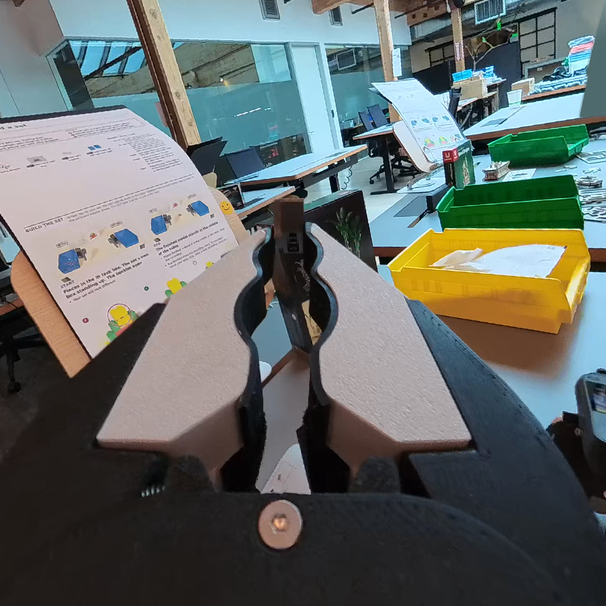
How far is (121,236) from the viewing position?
19.63 inches

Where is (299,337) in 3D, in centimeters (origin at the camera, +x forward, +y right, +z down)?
(66.8, -0.8, 5.4)

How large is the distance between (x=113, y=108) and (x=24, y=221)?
31.3 centimetres

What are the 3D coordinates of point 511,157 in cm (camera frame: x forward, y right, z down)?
(149.5, 84.7, -60.2)

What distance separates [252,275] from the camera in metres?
0.10

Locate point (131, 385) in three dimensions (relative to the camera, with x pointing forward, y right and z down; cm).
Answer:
(7.5, -3.4, 1.6)

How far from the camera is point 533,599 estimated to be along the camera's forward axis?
48 mm

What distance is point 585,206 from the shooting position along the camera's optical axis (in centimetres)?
97.7

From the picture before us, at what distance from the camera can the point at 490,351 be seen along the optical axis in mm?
611

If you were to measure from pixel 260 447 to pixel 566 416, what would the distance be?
36.0 centimetres

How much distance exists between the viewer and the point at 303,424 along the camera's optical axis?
0.52 metres

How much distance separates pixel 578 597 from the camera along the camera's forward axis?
0.171ft

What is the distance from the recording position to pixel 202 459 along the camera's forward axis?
7.1 cm

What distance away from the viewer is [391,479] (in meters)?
0.06
